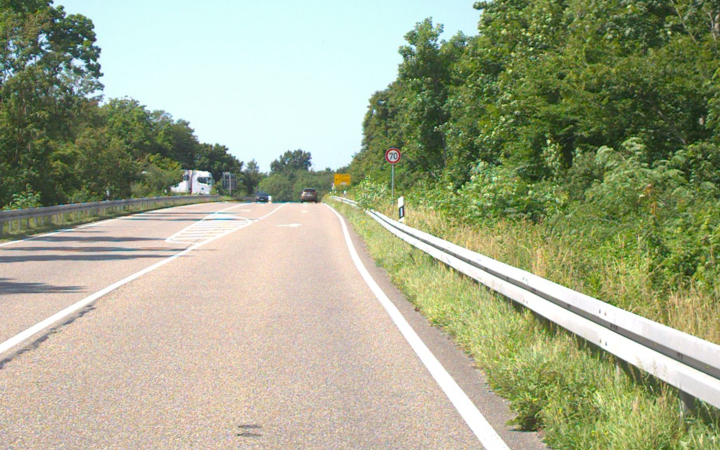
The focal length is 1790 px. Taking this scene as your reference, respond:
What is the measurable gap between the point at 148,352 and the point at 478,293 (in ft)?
17.8

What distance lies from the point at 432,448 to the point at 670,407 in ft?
5.51

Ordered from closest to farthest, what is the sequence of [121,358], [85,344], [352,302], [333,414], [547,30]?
[333,414] → [121,358] → [85,344] → [352,302] → [547,30]

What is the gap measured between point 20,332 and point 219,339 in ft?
6.94

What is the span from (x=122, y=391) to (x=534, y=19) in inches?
2030

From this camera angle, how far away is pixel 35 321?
769 inches

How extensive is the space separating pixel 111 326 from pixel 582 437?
9.37 metres

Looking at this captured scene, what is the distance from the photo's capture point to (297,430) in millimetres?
11313

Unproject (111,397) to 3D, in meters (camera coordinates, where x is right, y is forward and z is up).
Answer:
(-1.78, 12.79, -1.23)

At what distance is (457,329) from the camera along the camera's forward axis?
18853mm

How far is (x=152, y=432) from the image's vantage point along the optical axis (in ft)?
36.2

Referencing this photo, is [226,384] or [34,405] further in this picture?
[226,384]

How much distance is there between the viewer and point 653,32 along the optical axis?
1976 inches

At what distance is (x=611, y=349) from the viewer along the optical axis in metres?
13.8

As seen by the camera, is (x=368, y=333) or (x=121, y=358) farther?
(x=368, y=333)

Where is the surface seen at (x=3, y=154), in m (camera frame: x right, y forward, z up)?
(-15.73, 78.85, 3.09)

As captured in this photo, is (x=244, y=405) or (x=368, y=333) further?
(x=368, y=333)

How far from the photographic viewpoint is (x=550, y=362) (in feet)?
43.1

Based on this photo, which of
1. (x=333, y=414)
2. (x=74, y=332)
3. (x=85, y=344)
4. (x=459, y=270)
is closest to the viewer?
(x=333, y=414)

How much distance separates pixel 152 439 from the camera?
10819 mm

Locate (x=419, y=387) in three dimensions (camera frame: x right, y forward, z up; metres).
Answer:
(0.45, 13.71, -1.23)

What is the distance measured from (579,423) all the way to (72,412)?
356 centimetres

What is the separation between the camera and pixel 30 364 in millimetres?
15013
